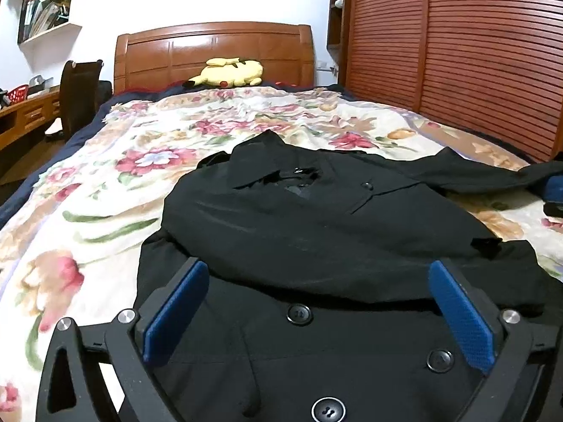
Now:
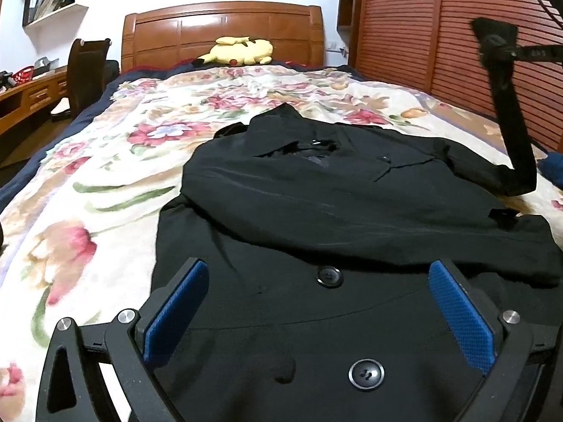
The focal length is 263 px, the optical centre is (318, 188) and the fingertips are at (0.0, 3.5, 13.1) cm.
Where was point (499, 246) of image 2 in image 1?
[482, 277]
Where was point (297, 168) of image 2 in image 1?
[277, 200]
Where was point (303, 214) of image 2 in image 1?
[279, 251]
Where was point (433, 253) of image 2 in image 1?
[411, 288]
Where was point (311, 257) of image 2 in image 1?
[284, 295]
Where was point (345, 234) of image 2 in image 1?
[320, 271]
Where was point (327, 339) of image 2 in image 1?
[294, 376]
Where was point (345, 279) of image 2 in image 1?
[315, 317]
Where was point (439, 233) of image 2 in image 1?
[419, 266]
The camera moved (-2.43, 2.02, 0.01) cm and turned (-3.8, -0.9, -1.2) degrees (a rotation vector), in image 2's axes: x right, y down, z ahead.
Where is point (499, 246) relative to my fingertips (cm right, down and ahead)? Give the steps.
Match in image 1: (482, 277)
Lens distortion: too large to triangulate
Depth by eye ≈ 23.9 cm
Right of the camera ≈ 20.4 cm
Down from the camera ≈ 6.6 cm
Offset = (right, down, depth) − fingertips = (20.4, 6.6, 23.9) − (0.0, 3.5, 13.1) = (20.4, 3.1, 10.8) cm
If I closed now, would that point be between the fingertips? no
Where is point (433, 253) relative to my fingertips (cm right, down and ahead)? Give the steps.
Match in image 1: (411, 288)
Lens distortion: too large to triangulate
Depth by eye ≈ 23.8 cm
Right of the camera ≈ 11.4 cm
Down from the camera ≈ 6.5 cm
Offset = (right, down, depth) − fingertips = (11.4, 6.5, 23.8) − (0.0, 3.5, 13.1) = (11.4, 3.0, 10.7) cm
If I closed now, would that point be between the fingertips? no
